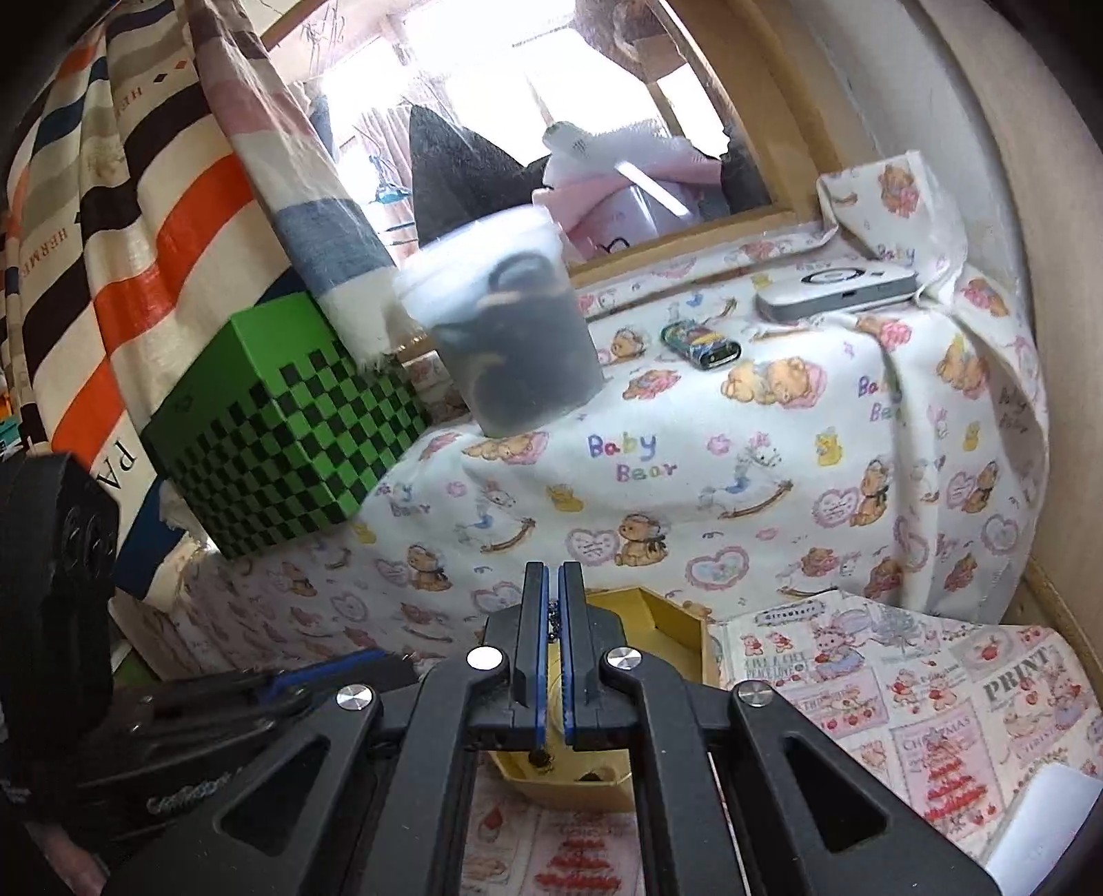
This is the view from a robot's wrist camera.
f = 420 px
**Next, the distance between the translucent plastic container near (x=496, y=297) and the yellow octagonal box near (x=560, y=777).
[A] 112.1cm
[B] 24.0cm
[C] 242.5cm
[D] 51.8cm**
[B] 24.0cm

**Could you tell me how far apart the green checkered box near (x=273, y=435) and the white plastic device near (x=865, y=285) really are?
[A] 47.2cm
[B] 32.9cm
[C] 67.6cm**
[B] 32.9cm

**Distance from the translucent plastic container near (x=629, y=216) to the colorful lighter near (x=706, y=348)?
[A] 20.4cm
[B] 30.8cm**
[A] 20.4cm

